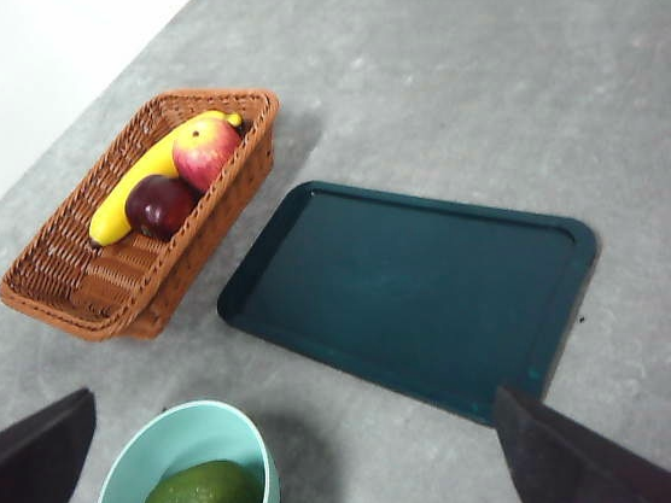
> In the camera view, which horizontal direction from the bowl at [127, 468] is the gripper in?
Right.
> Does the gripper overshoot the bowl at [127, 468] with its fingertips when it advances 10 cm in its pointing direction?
No.
